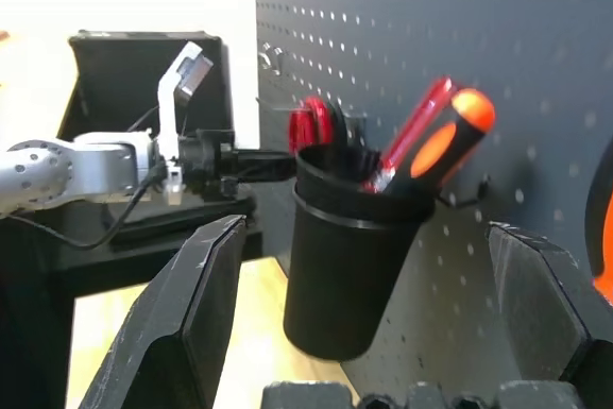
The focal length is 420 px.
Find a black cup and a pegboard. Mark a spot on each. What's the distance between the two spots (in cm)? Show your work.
Black cup: at (353, 236), depth ≈ 21.6 cm
Pegboard: at (563, 37), depth ≈ 19.2 cm
Difference in the image plane ≈ 13.3 cm
Depth difference = 21.6 - 19.2 = 2.4 cm
Straight-line distance = sqrt(difference in the image plane^2 + depth difference^2) = sqrt(13.3^2 + 2.4^2) = 13.5 cm
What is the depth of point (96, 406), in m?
0.064
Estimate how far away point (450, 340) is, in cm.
30.1
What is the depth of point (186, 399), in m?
0.085
